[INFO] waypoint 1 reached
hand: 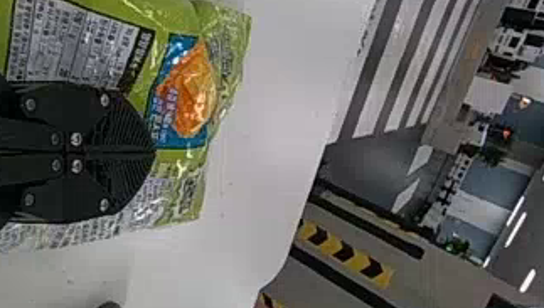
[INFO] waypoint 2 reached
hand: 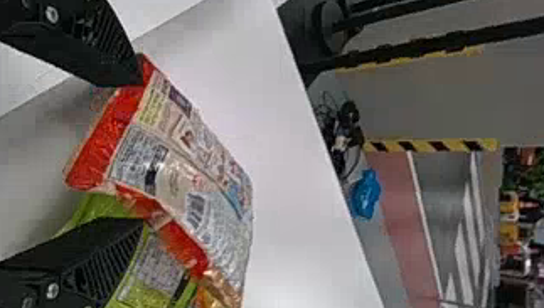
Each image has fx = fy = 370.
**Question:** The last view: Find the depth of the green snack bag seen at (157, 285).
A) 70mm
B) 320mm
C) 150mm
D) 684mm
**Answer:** B

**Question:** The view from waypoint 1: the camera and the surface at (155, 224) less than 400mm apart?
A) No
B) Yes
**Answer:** B

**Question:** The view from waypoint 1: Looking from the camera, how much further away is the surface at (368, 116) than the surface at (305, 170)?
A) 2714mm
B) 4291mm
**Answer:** A

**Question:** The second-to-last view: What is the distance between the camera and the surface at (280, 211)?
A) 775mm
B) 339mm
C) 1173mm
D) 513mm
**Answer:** D

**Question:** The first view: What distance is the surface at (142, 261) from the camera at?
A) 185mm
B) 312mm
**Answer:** B

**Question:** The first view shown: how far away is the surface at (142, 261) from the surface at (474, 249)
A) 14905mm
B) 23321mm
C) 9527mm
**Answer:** A

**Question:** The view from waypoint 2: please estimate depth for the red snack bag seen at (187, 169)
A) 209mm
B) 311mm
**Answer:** B

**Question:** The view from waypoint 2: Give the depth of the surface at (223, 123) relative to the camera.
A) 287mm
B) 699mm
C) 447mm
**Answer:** C

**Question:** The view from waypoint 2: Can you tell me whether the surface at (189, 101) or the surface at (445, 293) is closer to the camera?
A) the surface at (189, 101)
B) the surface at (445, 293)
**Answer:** A

